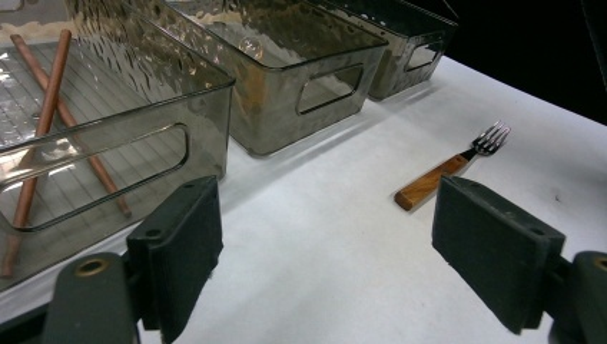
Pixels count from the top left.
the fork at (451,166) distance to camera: 27.6 cm
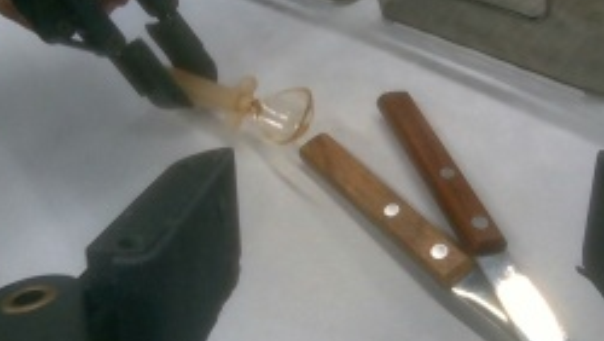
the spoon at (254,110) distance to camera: 27.2 cm
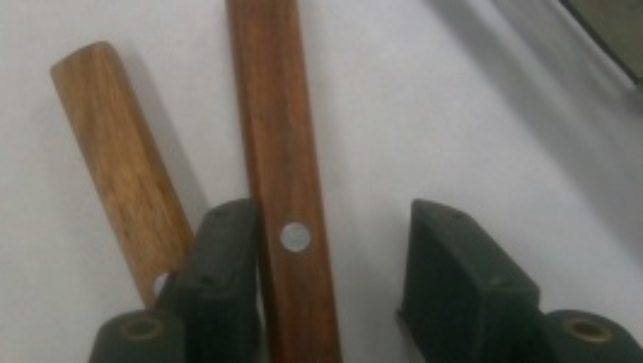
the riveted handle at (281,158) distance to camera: 10.9 cm
